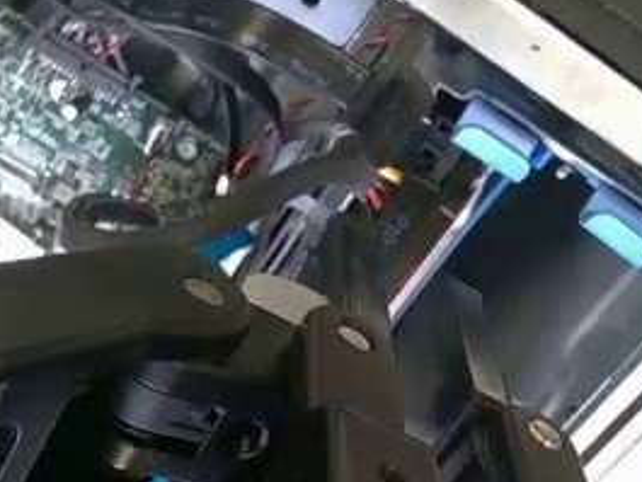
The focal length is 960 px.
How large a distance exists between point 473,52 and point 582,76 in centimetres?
2.5

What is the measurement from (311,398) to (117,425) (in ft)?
0.072

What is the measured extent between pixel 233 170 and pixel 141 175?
50mm

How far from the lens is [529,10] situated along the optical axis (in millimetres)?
168

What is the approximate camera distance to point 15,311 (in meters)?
0.093

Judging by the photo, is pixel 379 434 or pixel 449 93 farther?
pixel 449 93

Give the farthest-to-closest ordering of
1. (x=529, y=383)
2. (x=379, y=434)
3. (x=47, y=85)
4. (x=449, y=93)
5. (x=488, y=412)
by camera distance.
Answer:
(x=47, y=85) → (x=529, y=383) → (x=449, y=93) → (x=488, y=412) → (x=379, y=434)

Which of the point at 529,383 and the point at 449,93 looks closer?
the point at 449,93

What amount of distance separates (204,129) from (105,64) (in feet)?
0.128

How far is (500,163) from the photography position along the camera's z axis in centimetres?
18.8

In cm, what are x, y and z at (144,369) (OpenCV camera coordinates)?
(-1.9, 1.4, 10.3)

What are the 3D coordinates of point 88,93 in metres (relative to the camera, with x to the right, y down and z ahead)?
(-0.079, -0.050, 0.337)

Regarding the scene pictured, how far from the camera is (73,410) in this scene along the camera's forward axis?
104mm

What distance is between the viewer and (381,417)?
0.108 m

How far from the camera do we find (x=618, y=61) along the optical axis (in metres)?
0.170

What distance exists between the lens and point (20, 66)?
0.336 meters

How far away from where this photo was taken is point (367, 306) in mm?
132

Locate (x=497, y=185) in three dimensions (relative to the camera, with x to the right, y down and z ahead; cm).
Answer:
(3.8, -1.2, 20.6)

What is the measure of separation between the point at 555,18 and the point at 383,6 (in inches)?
2.91

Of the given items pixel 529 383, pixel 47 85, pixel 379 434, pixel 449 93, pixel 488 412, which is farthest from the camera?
pixel 47 85

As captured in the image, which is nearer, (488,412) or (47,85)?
(488,412)

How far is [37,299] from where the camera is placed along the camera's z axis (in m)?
0.096
